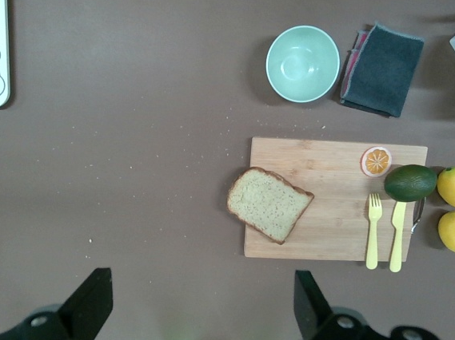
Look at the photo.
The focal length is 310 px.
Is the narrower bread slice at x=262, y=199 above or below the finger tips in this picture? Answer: above
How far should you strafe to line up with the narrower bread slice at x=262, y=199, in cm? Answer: right: 8.1 centimeters
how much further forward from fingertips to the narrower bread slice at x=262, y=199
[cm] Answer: 39.9 centimeters
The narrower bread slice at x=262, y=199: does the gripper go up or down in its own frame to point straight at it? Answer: down
